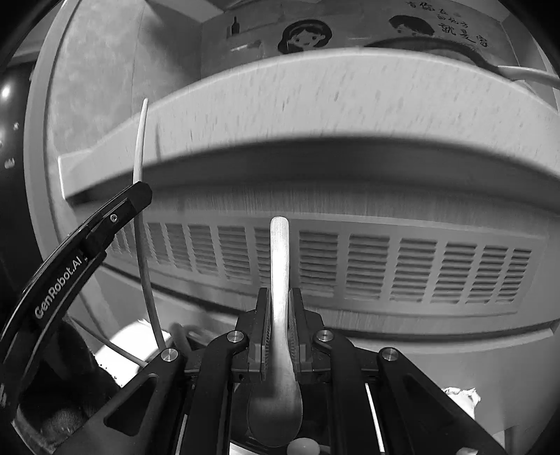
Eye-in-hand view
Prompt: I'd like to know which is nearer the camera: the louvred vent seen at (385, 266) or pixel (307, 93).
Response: pixel (307, 93)

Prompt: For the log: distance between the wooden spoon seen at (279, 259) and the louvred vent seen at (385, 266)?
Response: approximately 82mm

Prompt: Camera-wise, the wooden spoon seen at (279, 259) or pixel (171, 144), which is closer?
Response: the wooden spoon seen at (279, 259)

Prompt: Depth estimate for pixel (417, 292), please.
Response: approximately 143mm

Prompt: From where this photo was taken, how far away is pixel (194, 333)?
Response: approximately 204mm

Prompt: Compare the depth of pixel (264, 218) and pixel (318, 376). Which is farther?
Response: pixel (264, 218)

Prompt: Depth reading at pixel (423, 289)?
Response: approximately 140mm

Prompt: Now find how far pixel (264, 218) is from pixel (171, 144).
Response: approximately 100mm

